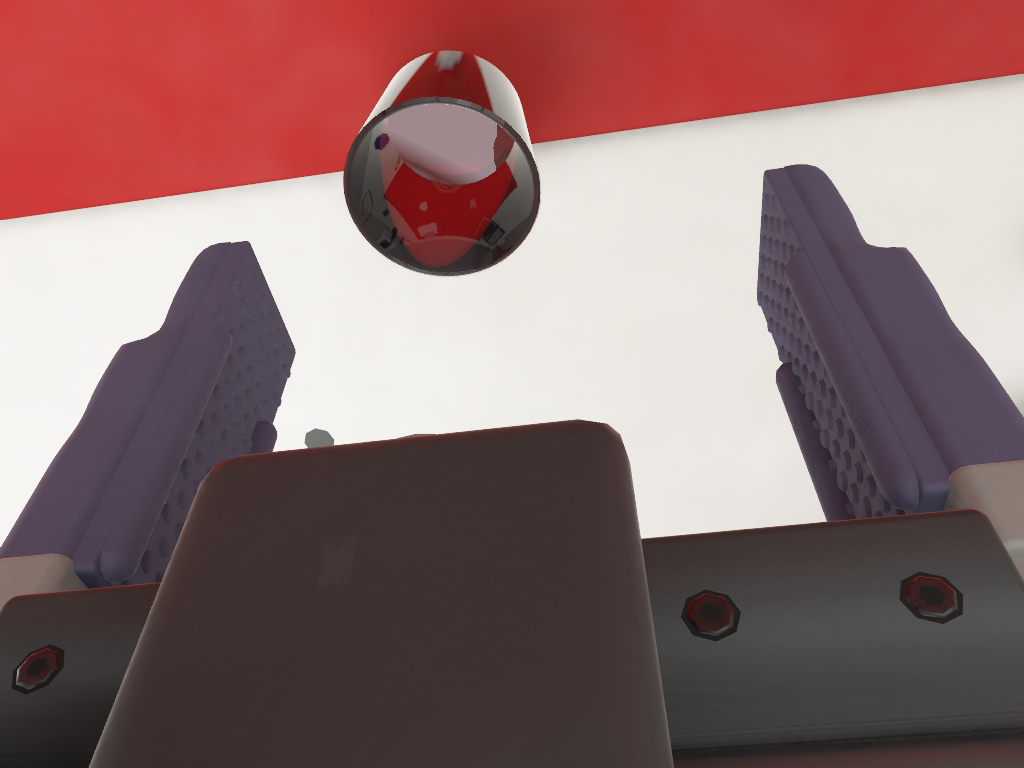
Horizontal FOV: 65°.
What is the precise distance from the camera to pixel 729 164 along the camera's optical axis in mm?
282

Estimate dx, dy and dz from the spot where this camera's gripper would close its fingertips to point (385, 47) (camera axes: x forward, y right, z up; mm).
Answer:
(93, -39, 82)

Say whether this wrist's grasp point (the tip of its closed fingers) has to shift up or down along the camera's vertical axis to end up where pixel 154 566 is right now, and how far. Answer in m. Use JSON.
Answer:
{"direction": "down", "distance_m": 0.047}

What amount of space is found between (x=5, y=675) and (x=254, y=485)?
39mm

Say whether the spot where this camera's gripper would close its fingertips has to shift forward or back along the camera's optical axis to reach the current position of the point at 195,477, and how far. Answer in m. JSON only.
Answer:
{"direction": "back", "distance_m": 0.034}

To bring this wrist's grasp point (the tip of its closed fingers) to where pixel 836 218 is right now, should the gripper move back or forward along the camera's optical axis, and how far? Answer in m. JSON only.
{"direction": "back", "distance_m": 0.030}

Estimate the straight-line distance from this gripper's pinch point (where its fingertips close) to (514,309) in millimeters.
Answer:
167

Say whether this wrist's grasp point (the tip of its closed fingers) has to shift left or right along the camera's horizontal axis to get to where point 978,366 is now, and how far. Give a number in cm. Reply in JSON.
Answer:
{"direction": "right", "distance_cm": 5.7}

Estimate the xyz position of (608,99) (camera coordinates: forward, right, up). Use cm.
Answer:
(26.0, 3.1, 9.2)

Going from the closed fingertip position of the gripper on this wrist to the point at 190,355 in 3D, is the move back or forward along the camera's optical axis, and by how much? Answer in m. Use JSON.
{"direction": "back", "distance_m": 0.030}

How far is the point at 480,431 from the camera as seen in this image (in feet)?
0.19

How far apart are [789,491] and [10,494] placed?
0.39m

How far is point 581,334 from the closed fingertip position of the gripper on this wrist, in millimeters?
177

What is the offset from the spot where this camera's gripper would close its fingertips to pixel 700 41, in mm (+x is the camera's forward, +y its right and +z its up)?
(91, 59, 83)

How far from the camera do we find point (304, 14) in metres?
0.24

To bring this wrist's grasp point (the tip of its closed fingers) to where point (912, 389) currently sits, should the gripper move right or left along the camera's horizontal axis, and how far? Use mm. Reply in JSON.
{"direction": "right", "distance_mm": 48}

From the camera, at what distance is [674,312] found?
0.32 metres

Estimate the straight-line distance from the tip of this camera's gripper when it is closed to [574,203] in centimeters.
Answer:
14.4

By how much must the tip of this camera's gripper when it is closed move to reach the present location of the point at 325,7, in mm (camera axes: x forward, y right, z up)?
(85, -56, 91)

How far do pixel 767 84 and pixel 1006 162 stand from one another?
96 mm
